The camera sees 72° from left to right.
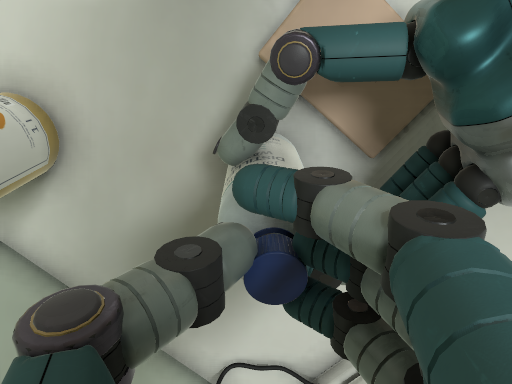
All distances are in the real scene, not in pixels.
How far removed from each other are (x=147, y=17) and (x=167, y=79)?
5.7cm

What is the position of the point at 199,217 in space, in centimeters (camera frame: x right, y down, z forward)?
(-6.5, 2.9, 40.6)

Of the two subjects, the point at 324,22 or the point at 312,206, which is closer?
the point at 312,206

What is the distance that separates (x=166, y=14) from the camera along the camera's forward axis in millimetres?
329

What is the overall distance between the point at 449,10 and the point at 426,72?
0.119 ft

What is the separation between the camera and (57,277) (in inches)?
17.14

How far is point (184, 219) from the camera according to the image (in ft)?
1.34

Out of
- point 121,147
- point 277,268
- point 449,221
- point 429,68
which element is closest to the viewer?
point 449,221

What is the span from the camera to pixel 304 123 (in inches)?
14.46

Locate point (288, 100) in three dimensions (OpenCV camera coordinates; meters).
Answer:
(0.024, -0.067, 0.258)

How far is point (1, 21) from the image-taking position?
13.00 inches

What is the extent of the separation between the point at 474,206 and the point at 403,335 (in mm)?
136

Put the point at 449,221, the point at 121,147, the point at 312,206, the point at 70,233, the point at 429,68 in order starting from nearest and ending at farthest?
the point at 449,221
the point at 312,206
the point at 429,68
the point at 121,147
the point at 70,233

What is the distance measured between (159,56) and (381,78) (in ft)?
0.70

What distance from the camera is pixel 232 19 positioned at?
331 mm

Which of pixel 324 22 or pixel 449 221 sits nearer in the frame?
pixel 449 221

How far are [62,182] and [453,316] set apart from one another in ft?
1.34

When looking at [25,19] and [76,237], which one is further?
[76,237]

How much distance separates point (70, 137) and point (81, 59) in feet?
0.27

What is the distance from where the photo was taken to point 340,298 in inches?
7.52

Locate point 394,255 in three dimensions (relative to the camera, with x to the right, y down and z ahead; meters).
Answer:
(0.044, 0.020, 0.113)

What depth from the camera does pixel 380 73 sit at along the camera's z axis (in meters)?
0.24

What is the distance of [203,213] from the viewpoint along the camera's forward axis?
0.41 meters
